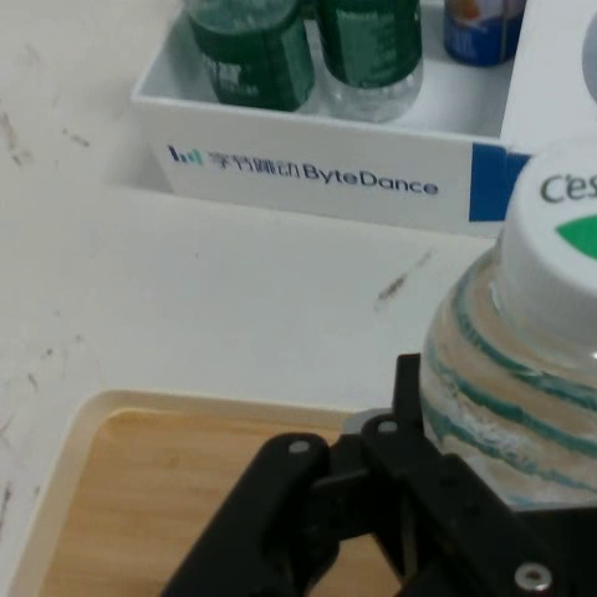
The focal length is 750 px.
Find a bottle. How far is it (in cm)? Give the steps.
Location: (371, 36)
Edge pixels: (325, 60), (421, 60)
Span in pixels = 421 − 325 = 96 px
Physical span ≈ 5.7 cm
Distance = focal length × physical span / span in pixels = 750 × 5.7 / 96 = 44.5 cm
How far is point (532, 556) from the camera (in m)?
0.095
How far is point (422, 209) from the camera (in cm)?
41.6
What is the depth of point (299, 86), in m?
0.428
